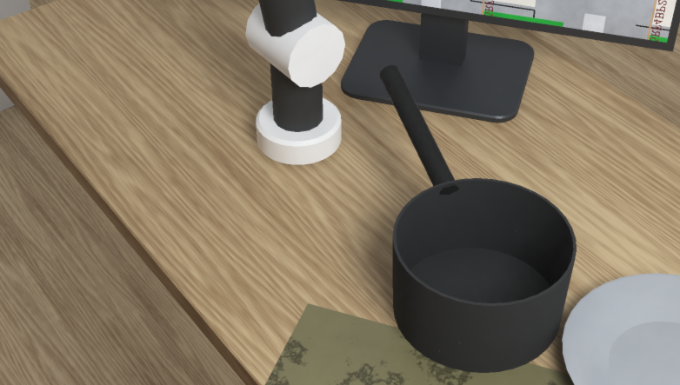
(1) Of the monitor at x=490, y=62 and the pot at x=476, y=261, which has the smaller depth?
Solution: The pot.
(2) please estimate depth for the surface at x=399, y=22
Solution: About 1.4 meters.
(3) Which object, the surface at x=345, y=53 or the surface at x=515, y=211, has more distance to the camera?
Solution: The surface at x=345, y=53.
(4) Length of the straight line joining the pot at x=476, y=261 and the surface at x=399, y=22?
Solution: About 0.4 meters.
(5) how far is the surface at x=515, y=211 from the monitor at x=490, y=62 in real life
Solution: About 0.3 meters.
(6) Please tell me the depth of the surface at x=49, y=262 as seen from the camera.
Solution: About 2.4 meters.
